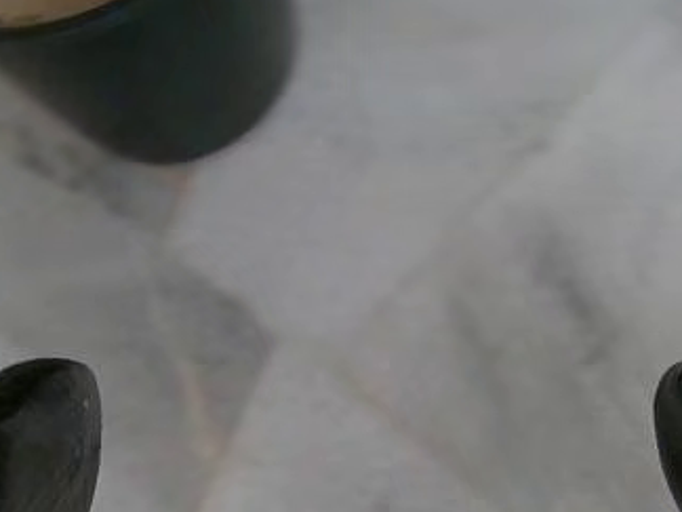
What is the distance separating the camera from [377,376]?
2.224ft

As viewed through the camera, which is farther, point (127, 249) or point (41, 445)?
point (127, 249)

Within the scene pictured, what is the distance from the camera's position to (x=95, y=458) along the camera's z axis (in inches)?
4.08

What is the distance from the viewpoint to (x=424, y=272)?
695 mm

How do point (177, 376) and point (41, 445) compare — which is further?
point (177, 376)

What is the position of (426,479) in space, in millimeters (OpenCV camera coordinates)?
(64, 172, 656)

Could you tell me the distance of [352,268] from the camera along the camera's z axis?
699mm

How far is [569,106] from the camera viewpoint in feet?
2.364

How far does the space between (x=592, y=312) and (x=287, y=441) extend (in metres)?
0.259

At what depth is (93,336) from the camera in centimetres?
70.6

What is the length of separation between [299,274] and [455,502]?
218 millimetres

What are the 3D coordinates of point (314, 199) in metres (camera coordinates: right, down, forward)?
(-0.025, -0.047, 0.715)

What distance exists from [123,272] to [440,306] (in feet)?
0.882

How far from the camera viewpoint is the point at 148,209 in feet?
2.386

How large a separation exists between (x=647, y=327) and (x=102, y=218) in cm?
45.6

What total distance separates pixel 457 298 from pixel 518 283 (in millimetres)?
49

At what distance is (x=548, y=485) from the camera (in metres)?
0.650

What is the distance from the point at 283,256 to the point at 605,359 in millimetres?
265

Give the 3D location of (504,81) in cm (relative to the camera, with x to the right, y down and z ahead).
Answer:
(13.0, -14.3, 72.8)

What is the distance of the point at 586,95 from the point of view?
72.2 centimetres
